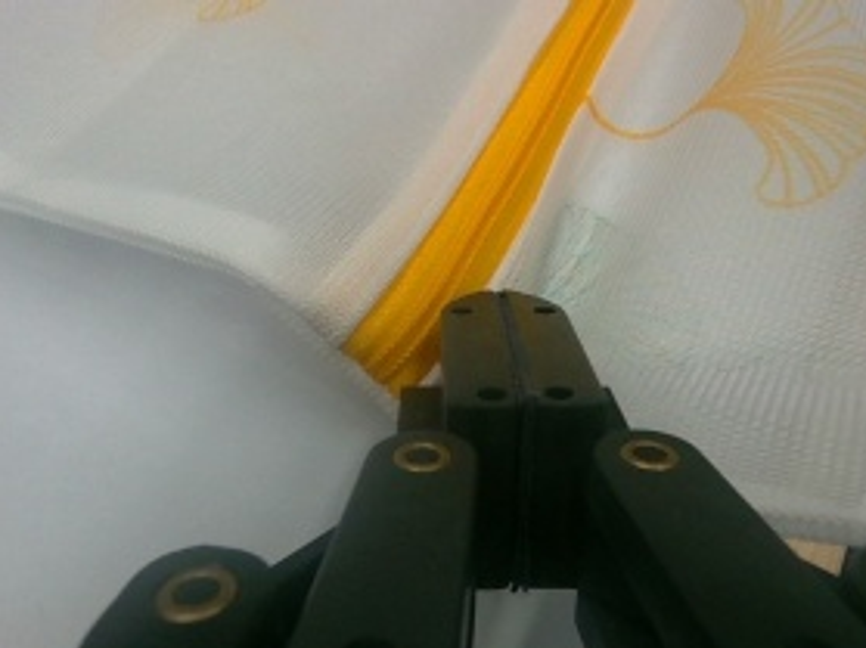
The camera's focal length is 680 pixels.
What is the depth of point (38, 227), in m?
0.129
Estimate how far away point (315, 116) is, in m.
0.130
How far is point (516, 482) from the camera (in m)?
0.080
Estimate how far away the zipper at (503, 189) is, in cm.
12.3
